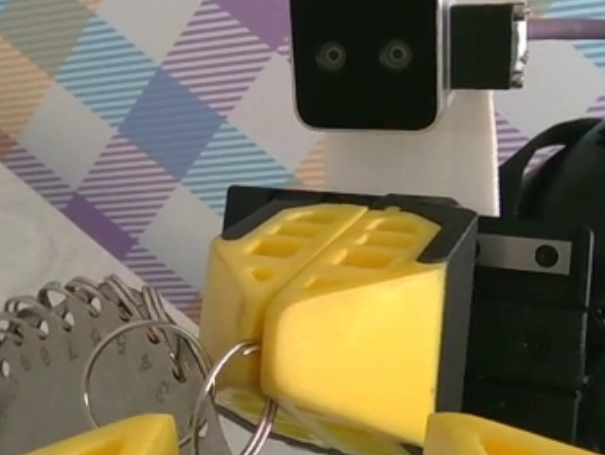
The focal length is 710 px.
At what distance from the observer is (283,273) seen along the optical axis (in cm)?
13.3

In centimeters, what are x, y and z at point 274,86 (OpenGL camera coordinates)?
(-2.8, 14.1, -69.6)

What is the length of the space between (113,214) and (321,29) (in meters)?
0.624

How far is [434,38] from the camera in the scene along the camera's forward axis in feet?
0.599

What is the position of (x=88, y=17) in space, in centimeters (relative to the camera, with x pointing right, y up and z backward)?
(-22.2, 21.9, -71.4)

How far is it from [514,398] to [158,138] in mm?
612

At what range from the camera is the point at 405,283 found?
4.97 inches

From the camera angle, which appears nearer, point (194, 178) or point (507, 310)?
point (507, 310)

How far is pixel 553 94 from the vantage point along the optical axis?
2.116 ft

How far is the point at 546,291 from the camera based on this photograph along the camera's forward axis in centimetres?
18.5

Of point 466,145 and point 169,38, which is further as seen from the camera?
point 169,38

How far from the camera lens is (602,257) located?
0.241 metres

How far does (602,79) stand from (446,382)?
22.69 inches

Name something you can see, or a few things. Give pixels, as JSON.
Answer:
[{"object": "keyring", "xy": [88, 394]}]

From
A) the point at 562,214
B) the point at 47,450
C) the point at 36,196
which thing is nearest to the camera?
the point at 47,450

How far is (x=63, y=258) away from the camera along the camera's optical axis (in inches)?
25.74

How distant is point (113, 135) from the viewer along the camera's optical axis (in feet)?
2.457
